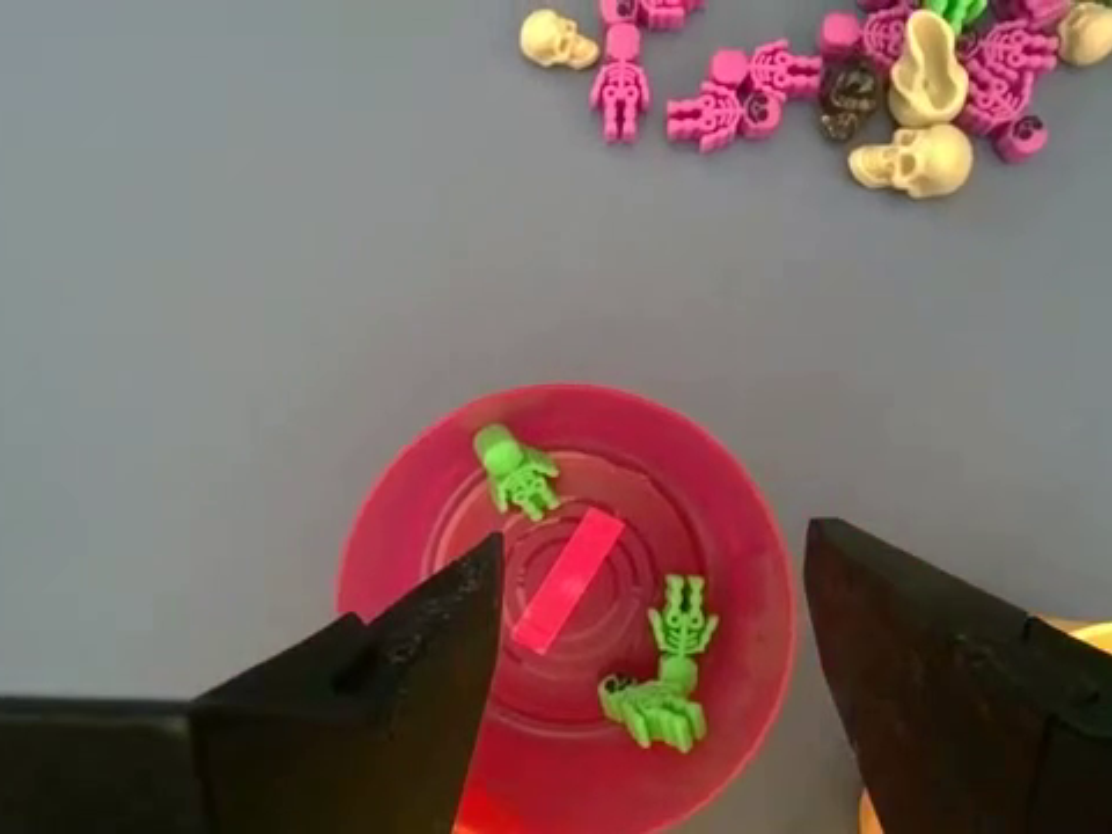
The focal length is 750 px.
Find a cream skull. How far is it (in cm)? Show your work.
Pixel: (918, 165)
Edge pixels: (907, 131), (916, 198)
Size in pixels = sqrt((916 - 907)^2 + (198 - 131)^2) = 68 px
Physical size ≈ 2.0 cm
Distance from the camera = focal length * physical size / size in pixels = 750 * 2.0 / 68 = 22.1 cm
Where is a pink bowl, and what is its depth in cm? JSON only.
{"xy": [564, 772], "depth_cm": 21.7}
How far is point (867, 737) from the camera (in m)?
0.087
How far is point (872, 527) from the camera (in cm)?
23.3
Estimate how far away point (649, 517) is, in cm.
23.1
